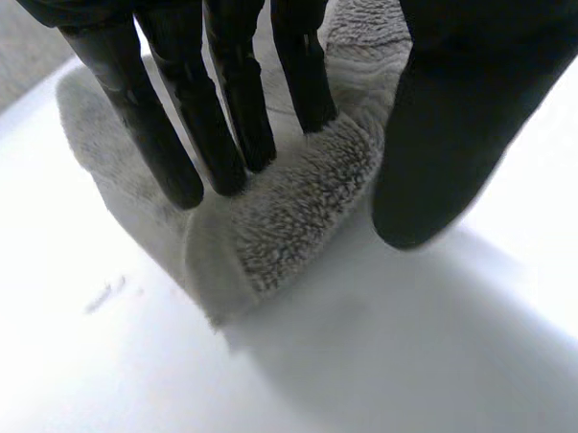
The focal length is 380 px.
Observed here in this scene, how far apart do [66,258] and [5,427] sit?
3.85 inches

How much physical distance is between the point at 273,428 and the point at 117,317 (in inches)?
4.03

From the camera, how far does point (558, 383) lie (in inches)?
4.07

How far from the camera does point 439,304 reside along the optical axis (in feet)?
0.410

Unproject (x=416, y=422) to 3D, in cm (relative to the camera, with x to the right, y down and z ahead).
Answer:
(3.7, 6.1, 10.9)

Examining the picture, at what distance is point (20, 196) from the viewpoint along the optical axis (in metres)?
0.347

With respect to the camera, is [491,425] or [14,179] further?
[14,179]

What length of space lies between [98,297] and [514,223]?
0.198m

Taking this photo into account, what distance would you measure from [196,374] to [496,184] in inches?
5.40

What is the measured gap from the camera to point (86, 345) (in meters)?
0.183

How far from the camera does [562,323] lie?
4.36 inches

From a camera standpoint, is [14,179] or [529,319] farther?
[14,179]

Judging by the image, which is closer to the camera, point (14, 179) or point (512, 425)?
point (512, 425)

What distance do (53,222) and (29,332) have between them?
3.87 inches

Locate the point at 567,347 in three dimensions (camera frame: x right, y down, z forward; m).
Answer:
(0.081, 0.038, 0.107)

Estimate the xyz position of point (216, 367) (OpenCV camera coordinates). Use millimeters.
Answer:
(-28, 58, 145)

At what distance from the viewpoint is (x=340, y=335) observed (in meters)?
0.132

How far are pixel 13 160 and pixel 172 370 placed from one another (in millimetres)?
400

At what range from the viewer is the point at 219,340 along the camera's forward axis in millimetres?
151

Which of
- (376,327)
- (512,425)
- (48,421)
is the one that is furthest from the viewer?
(48,421)

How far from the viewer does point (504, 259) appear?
12.5 centimetres

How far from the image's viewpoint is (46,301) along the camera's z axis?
0.728ft

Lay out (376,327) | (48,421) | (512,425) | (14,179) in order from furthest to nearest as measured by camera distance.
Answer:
(14,179), (48,421), (376,327), (512,425)
